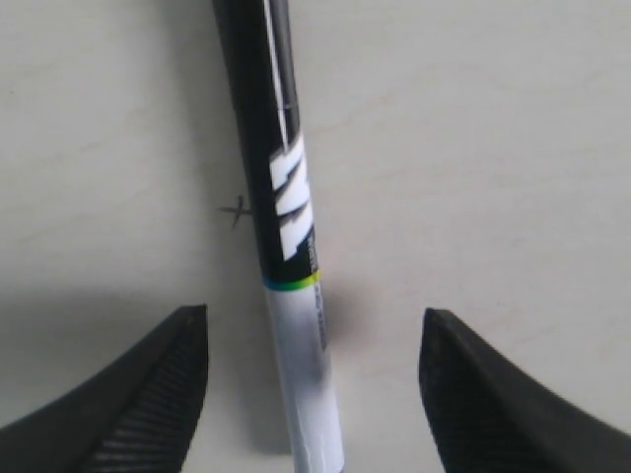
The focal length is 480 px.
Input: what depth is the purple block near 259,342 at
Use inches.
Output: not in the image
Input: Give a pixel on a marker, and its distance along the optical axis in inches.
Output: 286,197, 4.4 inches
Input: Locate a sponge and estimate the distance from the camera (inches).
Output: sponge not visible
